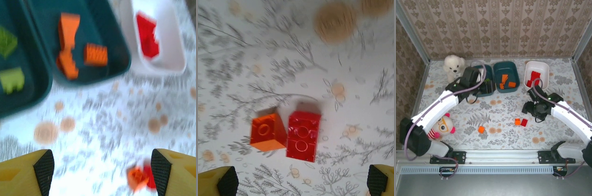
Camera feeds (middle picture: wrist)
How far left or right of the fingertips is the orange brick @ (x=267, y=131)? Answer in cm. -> Left: 3.6 centimeters.
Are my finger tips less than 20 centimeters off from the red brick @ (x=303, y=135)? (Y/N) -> Y.
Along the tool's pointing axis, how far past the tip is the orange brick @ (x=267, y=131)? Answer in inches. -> 3.8 inches.
